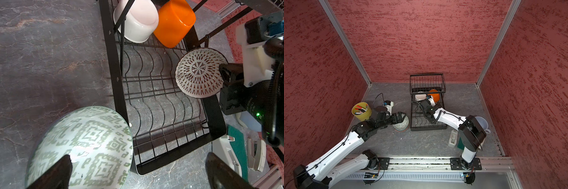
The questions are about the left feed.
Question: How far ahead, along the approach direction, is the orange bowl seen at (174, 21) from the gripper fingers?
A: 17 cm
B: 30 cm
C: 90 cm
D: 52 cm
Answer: B

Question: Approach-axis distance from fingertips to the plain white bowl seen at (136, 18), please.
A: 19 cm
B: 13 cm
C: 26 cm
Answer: C

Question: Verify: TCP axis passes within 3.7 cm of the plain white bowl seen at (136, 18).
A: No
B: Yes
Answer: A

